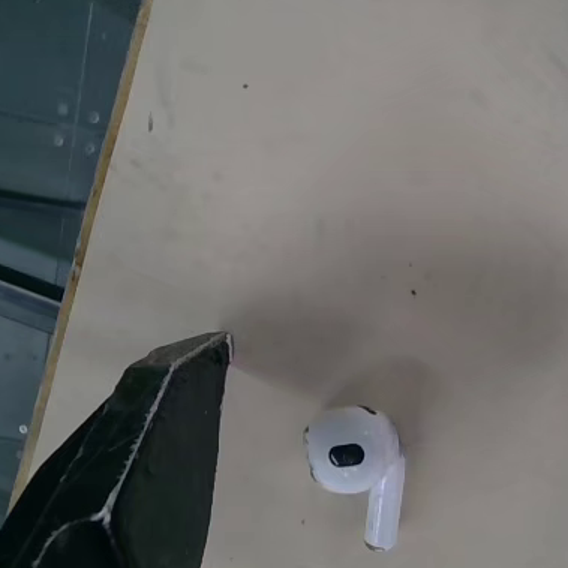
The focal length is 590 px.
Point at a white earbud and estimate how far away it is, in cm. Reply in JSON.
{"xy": [354, 447], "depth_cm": 10.1}
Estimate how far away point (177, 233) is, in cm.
10.3
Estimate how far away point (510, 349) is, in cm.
10.8
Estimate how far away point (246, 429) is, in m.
0.11
